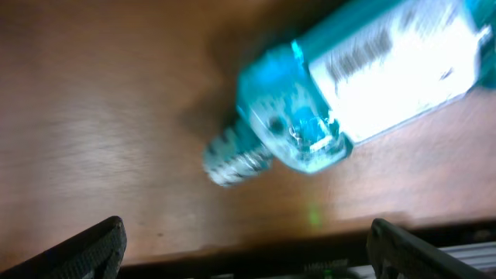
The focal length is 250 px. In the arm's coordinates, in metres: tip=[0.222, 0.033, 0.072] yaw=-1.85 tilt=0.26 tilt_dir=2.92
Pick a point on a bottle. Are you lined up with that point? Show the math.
Bottle: pixel (395, 56)
Where the gripper would land: (244, 139)
Offset right in the picture ≈ 0.061 m
Offset up in the picture ≈ 0.050 m
Picture right, in the arm's axes = (cos(yaw), sin(yaw)) = (cos(-1.85), sin(-1.85)) = (-0.276, -0.961)
Picture up, in the arm's axes = (-sin(yaw), cos(yaw)) = (0.961, -0.276)
Move = offset right × picture right + offset up × picture up = 0.061 × (-0.276, -0.961) + 0.050 × (0.961, -0.276) = (0.031, -0.072) m
Target = tip + move = (0.222, 0.033) + (0.031, -0.072) = (0.253, -0.039) m
Length of the move = √(0.031² + (-0.072)²) = 0.078 m
Lined up (within 0.02 m)? 0.078 ≥ 0.02, so no
